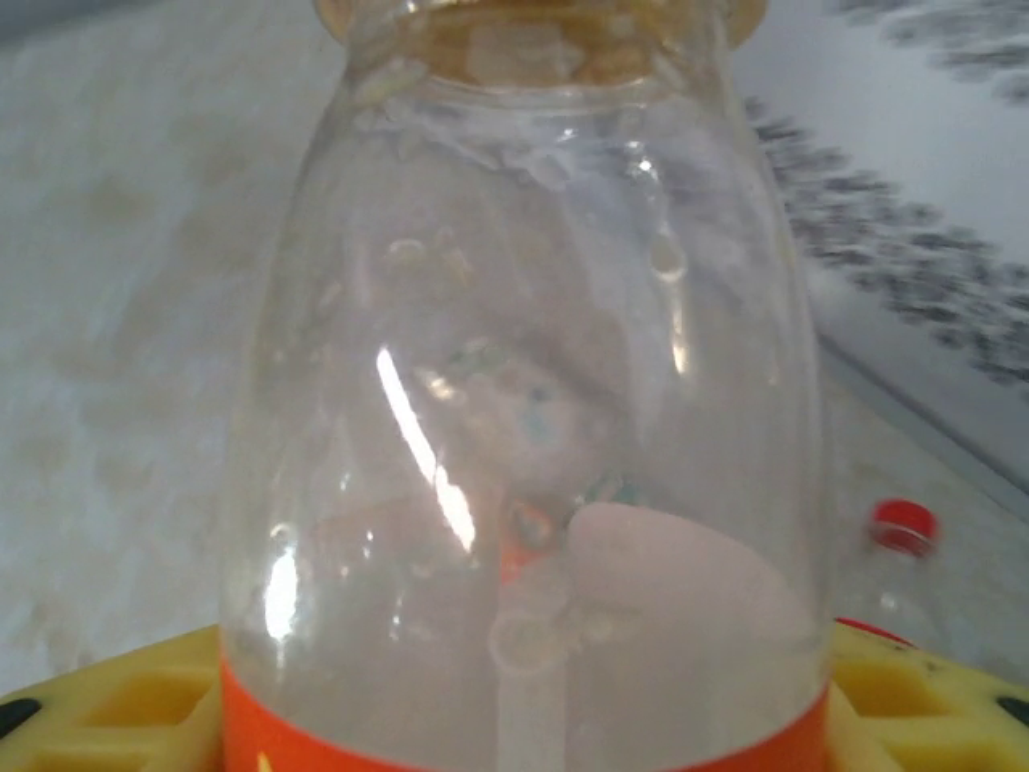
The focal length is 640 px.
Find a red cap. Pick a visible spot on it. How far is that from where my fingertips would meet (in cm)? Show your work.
Where the fingertips would meet: at (519, 631), depth ≈ 9.3 cm
Red cap: at (902, 526), depth ≈ 31.8 cm
Ahead = object depth − fingertip depth = 31.8 − 9.3 = 22.5 cm
Right of the fingertips ≈ 19.6 cm
Down from the fingertips ≈ 3.3 cm
Straight-line distance = √(ahead² + right² + down²) = √(22.5² + 19.6² + 3.3²) = 30.0 cm
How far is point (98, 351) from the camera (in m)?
0.384
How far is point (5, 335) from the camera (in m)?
0.385
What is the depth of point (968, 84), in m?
0.306
